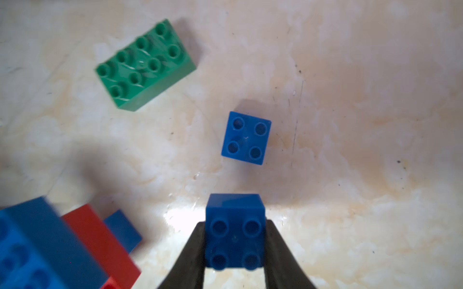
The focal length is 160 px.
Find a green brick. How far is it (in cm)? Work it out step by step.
Position in the image: (145, 65)
Endpoints: (109, 93), (181, 42)
Size in pixels = √((181 − 109)² + (93 − 42)²) = 88 px
True size ≈ 6.1 cm
Depth = focal length × true size / size in pixels = 160 × 6.1 / 88 = 11.1 cm
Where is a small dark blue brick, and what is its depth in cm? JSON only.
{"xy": [235, 240], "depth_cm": 8.3}
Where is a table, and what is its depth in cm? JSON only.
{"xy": [351, 100], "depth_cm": 13.9}
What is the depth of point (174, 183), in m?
0.140
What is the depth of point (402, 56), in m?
0.138
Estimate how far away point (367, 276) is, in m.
0.143
